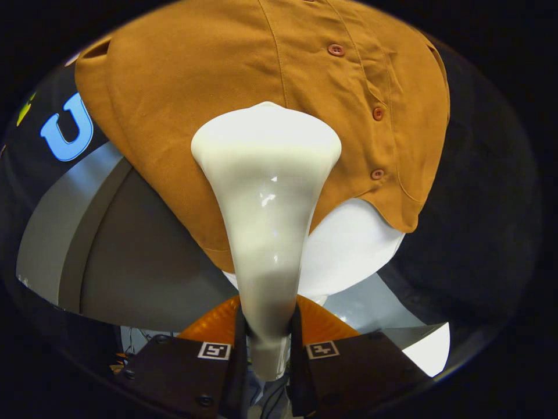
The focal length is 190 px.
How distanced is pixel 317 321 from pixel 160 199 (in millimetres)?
179

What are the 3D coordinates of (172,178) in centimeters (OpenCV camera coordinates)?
(-8.8, -3.0, 14.0)

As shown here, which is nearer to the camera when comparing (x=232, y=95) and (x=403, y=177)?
(x=232, y=95)

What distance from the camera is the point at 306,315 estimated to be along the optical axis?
10.0 centimetres

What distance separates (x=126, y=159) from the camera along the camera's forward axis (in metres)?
0.118

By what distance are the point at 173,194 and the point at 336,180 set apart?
0.157 meters

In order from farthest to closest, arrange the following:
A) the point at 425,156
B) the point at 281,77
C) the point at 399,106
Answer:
1. the point at 425,156
2. the point at 399,106
3. the point at 281,77

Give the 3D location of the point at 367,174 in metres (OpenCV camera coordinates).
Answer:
(0.096, -0.044, 0.189)

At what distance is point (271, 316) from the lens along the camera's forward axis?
0.095m

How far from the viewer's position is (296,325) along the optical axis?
0.288 ft

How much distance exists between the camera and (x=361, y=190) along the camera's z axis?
0.205m

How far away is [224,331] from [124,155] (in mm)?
169

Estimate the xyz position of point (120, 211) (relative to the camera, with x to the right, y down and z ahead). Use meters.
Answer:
(-0.127, 0.000, 0.113)

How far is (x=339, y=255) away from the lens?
287 millimetres

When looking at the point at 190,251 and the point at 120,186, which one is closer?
the point at 120,186

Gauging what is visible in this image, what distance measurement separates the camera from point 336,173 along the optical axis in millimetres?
182

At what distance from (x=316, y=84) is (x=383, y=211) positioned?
200mm

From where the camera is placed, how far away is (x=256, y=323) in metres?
0.095

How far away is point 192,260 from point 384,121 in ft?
0.910

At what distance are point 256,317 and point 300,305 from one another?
0.034 m

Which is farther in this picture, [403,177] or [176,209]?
[403,177]

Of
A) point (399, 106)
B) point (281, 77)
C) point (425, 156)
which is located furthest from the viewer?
point (425, 156)

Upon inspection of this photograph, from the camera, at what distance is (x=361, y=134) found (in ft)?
0.507
